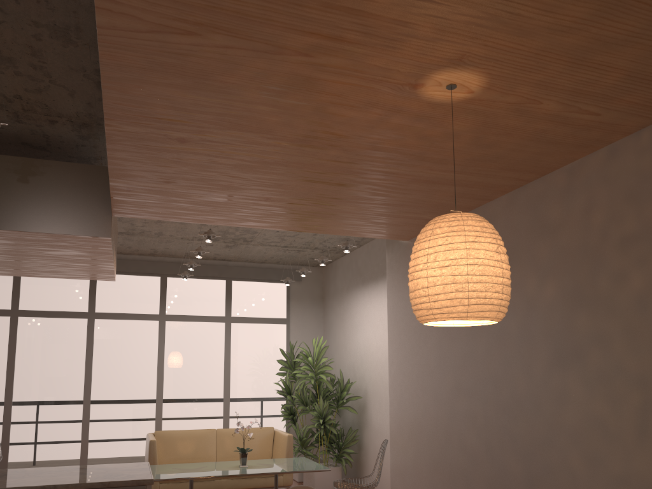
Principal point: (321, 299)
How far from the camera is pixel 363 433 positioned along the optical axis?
7790 mm

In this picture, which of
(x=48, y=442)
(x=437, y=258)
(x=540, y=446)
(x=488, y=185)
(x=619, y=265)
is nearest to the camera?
(x=437, y=258)

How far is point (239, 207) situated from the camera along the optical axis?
13.8 feet

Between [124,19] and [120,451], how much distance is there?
7.42 m

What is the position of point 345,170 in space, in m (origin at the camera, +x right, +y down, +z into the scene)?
(0.14, -0.78, 3.44)

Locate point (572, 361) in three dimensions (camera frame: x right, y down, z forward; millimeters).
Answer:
(1448, 359, 3245)

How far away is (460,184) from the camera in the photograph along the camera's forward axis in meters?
3.69

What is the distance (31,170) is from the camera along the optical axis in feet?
14.0

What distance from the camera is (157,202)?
4066mm

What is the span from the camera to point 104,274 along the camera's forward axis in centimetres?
595

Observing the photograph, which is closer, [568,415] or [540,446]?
[568,415]

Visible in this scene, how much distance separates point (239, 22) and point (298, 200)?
206 centimetres

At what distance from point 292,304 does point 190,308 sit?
1.68 meters

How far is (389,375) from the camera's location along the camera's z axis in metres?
5.49

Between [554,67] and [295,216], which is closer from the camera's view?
[554,67]

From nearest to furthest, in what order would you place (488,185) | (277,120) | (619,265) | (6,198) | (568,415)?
(277,120)
(619,265)
(568,415)
(488,185)
(6,198)

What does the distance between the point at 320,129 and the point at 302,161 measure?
1.46ft

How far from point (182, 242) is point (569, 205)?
5.68 m

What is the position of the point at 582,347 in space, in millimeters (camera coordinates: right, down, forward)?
(1474, 277, 3182)

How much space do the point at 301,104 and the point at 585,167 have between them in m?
1.72

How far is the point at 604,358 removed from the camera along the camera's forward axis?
3.03 metres

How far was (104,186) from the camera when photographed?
174 inches

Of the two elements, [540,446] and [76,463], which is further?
[76,463]
